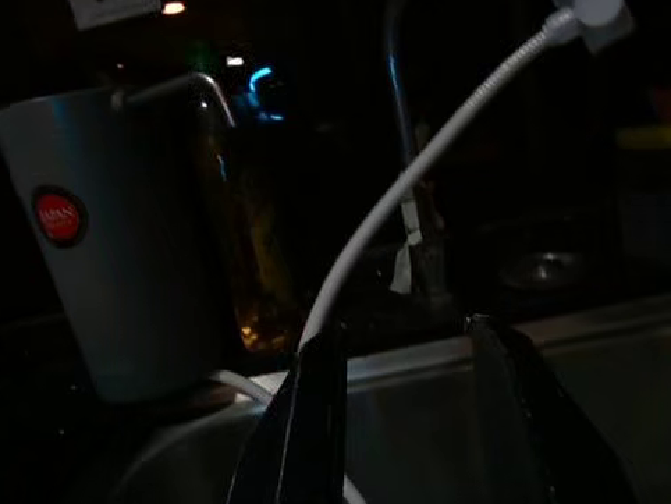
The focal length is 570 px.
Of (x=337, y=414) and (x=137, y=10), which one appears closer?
(x=337, y=414)

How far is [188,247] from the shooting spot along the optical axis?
0.459m

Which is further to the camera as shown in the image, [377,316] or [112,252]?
[377,316]

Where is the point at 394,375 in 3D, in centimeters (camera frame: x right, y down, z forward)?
(4.7, 9.8, 44.4)

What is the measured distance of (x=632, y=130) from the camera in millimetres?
470

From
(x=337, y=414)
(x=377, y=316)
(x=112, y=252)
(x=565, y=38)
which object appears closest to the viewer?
(x=337, y=414)

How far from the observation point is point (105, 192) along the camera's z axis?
41.7 centimetres

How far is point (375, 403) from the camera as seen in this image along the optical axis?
17.36 inches

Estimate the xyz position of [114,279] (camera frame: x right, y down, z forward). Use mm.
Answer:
(-166, 20, 431)

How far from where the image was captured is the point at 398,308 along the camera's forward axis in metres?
0.510

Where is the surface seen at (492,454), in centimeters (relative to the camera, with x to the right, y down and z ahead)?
(2.2, 2.9, 7.9)

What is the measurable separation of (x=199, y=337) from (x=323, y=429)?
41.0 cm

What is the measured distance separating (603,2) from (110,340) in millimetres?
420

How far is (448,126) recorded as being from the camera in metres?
0.374

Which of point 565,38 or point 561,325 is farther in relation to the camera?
point 561,325

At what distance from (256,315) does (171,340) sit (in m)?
0.077

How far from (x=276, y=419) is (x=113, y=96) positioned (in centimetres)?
38.9

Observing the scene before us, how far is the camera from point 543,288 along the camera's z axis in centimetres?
47.6

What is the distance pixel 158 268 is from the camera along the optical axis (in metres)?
0.441

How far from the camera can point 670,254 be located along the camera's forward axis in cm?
46.0

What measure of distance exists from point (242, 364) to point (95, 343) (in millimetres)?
119

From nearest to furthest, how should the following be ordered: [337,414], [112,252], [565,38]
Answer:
[337,414], [565,38], [112,252]

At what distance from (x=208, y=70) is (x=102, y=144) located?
0.110 meters
